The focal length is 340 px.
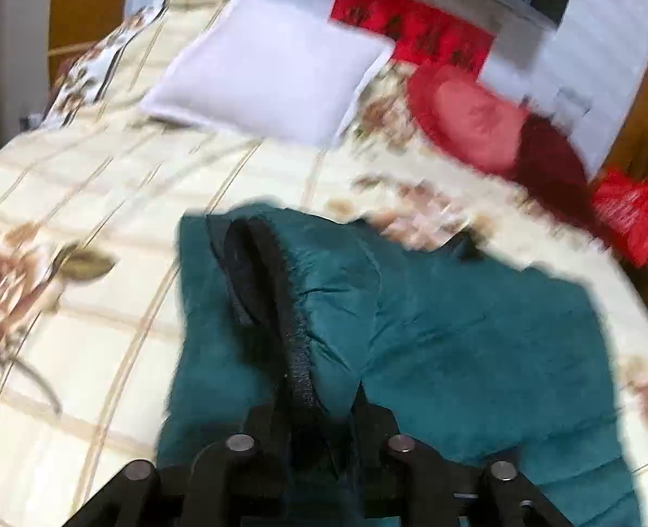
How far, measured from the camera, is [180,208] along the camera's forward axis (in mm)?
361

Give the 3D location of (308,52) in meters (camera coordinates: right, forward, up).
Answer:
(-0.029, 0.575, 0.424)

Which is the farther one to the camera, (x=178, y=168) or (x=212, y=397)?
(x=178, y=168)

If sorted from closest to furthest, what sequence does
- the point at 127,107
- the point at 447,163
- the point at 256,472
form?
the point at 256,472, the point at 127,107, the point at 447,163

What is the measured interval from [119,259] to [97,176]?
18.9 cm

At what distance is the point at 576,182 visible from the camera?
3.074 feet

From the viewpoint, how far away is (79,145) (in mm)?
422

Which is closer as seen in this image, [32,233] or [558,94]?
[32,233]

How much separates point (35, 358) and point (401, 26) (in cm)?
108.3

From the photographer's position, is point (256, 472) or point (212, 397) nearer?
point (256, 472)

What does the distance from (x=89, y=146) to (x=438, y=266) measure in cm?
54.5

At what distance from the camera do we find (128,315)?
0.791 ft

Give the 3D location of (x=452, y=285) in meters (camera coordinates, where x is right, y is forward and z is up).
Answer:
(0.110, 0.271, -0.017)

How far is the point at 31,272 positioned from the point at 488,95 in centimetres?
112.7

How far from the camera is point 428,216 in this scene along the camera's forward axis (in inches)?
19.09

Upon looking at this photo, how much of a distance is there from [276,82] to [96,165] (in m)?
0.347

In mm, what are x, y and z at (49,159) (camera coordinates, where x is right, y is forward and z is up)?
(-413, 367, 175)

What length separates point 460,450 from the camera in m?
0.173

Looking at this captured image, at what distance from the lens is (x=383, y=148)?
2.496 feet

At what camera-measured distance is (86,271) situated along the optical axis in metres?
0.260

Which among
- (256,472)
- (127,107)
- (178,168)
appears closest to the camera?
(256,472)

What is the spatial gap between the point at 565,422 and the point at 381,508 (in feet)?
0.740

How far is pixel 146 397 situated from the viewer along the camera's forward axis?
0.197m
